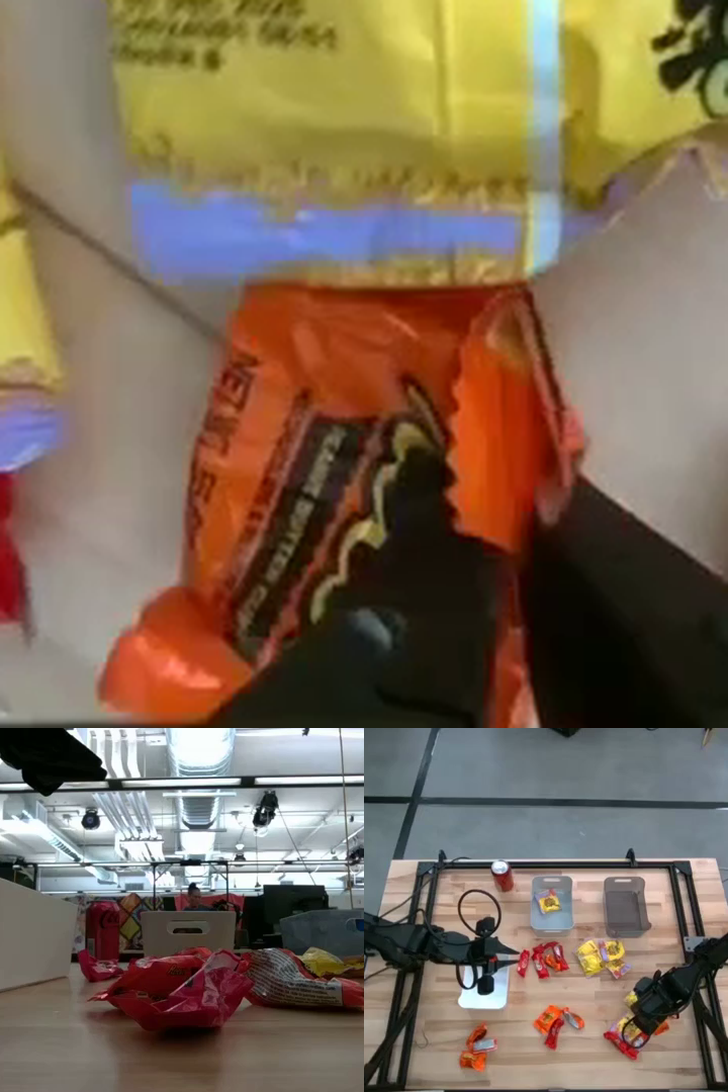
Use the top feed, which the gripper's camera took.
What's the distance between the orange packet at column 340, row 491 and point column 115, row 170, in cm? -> Approximately 4.2 centimeters.
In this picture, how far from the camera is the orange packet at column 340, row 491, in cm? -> Approximately 10.3 centimeters.
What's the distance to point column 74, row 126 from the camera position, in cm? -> Approximately 10.8 centimeters.
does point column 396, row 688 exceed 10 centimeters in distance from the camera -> No.
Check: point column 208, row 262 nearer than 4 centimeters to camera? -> No.
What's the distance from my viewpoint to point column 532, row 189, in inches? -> Approximately 3.3 inches.
